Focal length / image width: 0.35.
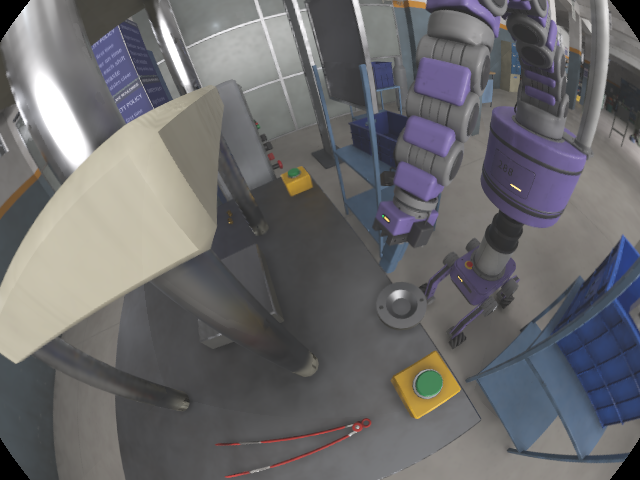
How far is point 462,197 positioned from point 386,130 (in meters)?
0.93

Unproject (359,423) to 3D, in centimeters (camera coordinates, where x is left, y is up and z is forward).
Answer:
(-5.9, -27.2, 25.6)

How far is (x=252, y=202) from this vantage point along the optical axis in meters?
0.55

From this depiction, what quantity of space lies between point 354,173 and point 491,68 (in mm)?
6217

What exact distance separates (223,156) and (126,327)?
2.027 ft

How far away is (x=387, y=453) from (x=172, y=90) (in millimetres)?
4068

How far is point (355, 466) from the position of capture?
0.736 feet

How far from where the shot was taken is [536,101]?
1.017ft

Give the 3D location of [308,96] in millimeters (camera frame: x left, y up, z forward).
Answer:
(193, 2405, 3277)

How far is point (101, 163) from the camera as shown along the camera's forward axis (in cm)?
5.1

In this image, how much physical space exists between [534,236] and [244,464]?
218.3cm

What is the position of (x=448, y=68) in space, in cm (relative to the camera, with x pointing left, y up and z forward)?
(-14.6, 19.5, 17.7)

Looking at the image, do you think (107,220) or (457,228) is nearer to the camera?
(107,220)

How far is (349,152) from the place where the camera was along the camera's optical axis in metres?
1.41

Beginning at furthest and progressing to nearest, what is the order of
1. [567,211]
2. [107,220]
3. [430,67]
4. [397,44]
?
[397,44] → [567,211] → [430,67] → [107,220]

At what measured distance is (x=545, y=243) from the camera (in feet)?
3.90

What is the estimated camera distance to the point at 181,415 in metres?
0.32

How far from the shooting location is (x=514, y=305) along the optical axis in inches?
40.23

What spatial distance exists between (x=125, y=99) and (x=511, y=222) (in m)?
2.32

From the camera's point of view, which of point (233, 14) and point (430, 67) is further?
point (233, 14)

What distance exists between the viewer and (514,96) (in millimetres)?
3707

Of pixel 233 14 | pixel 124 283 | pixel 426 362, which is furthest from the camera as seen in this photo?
pixel 233 14

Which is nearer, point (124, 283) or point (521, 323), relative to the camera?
point (124, 283)
